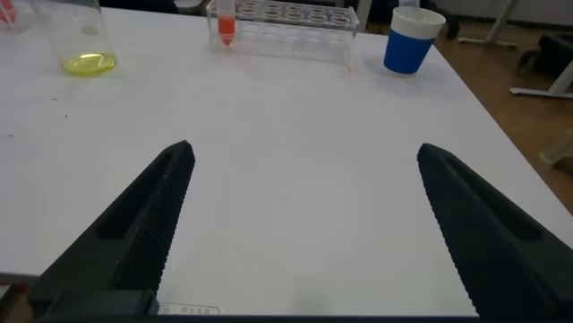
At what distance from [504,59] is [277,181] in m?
3.021

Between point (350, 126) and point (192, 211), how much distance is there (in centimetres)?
22.4

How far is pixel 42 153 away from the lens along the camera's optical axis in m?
0.301

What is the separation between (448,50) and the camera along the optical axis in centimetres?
251.8

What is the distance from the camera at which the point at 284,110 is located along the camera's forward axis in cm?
39.2

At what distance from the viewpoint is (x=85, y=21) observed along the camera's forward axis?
37.5 centimetres

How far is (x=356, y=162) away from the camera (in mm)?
330

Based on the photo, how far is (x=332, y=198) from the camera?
0.291m

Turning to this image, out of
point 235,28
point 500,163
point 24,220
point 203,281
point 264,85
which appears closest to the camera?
point 203,281

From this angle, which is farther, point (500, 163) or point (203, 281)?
point (500, 163)

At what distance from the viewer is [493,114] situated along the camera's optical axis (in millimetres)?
1815

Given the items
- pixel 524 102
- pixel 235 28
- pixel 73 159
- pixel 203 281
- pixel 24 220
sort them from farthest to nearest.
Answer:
pixel 524 102, pixel 235 28, pixel 73 159, pixel 24 220, pixel 203 281

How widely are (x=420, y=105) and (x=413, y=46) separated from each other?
95 millimetres

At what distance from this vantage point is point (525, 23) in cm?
323.6

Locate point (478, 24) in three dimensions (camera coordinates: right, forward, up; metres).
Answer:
(2.122, 3.140, 1.523)

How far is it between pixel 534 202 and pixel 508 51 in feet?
10.147

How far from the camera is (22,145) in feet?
1.007

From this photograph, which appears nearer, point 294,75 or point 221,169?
point 221,169

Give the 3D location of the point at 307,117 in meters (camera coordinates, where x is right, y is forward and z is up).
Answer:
(0.031, 0.386, 0.063)

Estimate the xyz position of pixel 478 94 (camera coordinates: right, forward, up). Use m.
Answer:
(1.338, 1.983, 0.479)

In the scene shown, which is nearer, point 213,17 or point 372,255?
point 372,255

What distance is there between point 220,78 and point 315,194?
0.821 ft

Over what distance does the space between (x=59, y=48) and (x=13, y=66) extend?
0.098 meters
